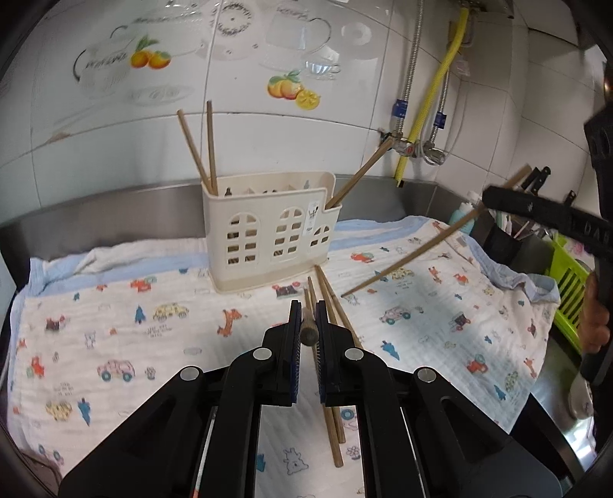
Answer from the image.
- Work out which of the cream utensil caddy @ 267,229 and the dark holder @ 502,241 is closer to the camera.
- the cream utensil caddy
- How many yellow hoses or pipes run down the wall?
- There is one yellow hose or pipe.
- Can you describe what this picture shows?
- A black gripper reaches over a counter covered with a white cloth printed with cars and animals, where wooden chopsticks lie in front of and stand inside a cream plastic caddy.
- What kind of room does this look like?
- A kitchen with tiled walls
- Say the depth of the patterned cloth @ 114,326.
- 0.21 m
